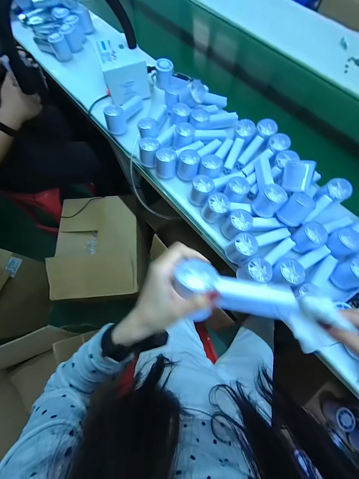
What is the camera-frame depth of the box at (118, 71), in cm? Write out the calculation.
Edges: (102, 38), (122, 104)
Actual span across the view ≈ 21.7 cm
Span in the image = √((122 - 102)² + (104 - 38)²) = 69 px
Focal length ≈ 190 px
Depth = focal length · actual span / span in the image = 190 · 21.7 / 69 = 59.8 cm
